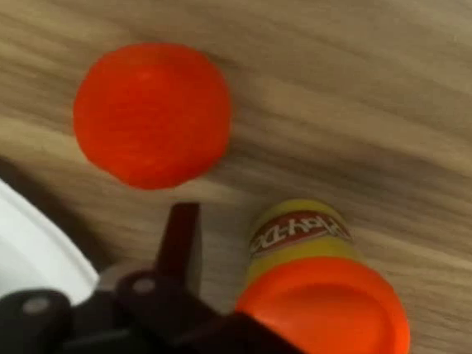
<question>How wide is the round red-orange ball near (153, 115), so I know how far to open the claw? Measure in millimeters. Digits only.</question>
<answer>44</answer>
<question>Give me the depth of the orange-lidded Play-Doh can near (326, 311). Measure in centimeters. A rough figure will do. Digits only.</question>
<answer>17</answer>
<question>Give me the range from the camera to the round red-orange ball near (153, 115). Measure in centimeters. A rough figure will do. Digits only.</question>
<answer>16</answer>
